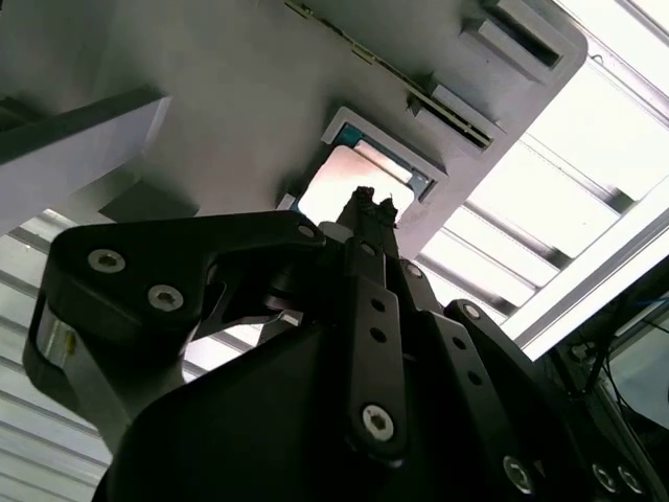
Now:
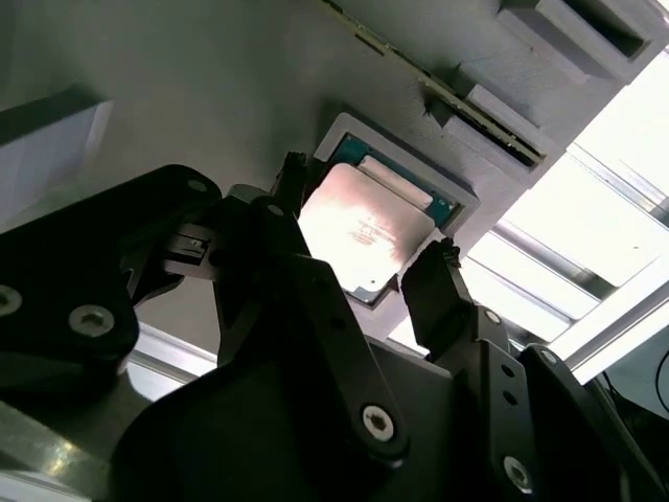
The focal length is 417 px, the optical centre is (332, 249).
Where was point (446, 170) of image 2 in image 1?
[424, 154]
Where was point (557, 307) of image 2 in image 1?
[524, 276]
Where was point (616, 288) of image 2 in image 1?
[572, 259]
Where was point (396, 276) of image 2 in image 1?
hidden
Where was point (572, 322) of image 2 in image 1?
[537, 289]
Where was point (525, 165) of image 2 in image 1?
[478, 147]
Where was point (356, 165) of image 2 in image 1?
[353, 147]
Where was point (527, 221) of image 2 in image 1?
[493, 199]
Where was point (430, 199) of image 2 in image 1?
[410, 175]
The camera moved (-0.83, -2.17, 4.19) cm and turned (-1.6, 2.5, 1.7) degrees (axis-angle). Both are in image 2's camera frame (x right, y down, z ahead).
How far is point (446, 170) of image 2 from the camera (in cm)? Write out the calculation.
In image 1: (424, 154)
Lens distortion: small
Without the rotation = (424, 154) rotated by (1.6, -2.5, -1.7) degrees = (403, 140)
Parallax in x = 403 - 446 = -43 px
Pixels from centre = 403 - 332 = 71 px
Depth = (focal length · move right - pixels from centre · move ahead) / parallax = (417 · (-0.83) - 71 · 4.19) / (-43) = (-346.11 - 297.49) / (-43) = -643.6 / (-43) = 15.0 cm
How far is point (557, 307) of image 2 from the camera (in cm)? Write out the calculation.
In image 1: (524, 276)
Lens distortion: small
Without the rotation = (524, 276) rotated by (1.6, -2.5, -1.7) degrees = (503, 259)
Parallax in x = 503 - 557 = -54 px
Pixels from centre = 503 - 332 = 171 px
Depth = (focal length · move right - pixels from centre · move ahead) / parallax = (417 · (-0.83) - 171 · 4.19) / (-54) = (-346.11 - 716.49) / (-54) = -1062.6 / (-54) = 19.7 cm
